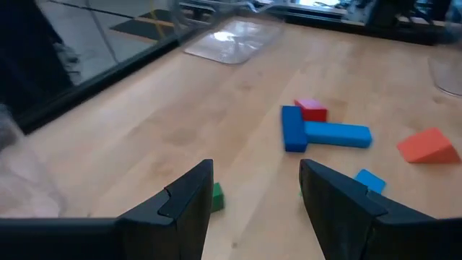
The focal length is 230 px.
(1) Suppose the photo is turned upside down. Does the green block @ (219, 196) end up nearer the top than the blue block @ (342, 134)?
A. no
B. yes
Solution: B. yes
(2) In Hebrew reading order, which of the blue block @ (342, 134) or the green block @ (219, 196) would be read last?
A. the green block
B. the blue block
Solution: A. the green block
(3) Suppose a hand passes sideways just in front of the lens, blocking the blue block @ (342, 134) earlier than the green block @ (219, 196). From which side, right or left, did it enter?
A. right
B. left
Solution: A. right
